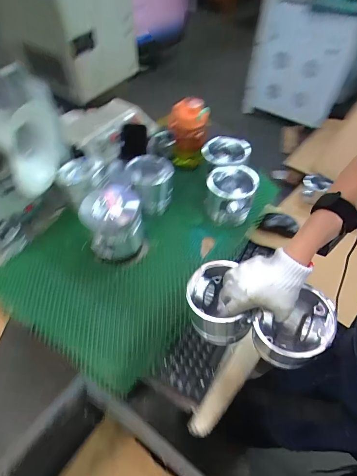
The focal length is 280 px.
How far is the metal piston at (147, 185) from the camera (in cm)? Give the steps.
Edge pixels: (149, 154), (149, 215)
Physical span ≈ 15.2 cm
Span in pixels = 215 − 154 = 61 px
Depth = focal length × physical span / span in pixels = 280 × 15.2 / 61 = 69.8 cm
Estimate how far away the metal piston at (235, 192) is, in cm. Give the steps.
Edge pixels: (232, 165), (232, 226)
Physical span ≈ 15.1 cm
Span in pixels = 226 − 165 = 61 px
Depth = focal length × physical span / span in pixels = 280 × 15.1 / 61 = 69.3 cm
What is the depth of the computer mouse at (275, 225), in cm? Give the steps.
Edge pixels: (260, 218), (298, 230)
Physical span ≈ 10.7 cm
Span in pixels = √((298 − 260)² + (230 − 218)²) = 40 px
Depth = focal length × physical span / span in pixels = 280 × 10.7 / 40 = 74.9 cm
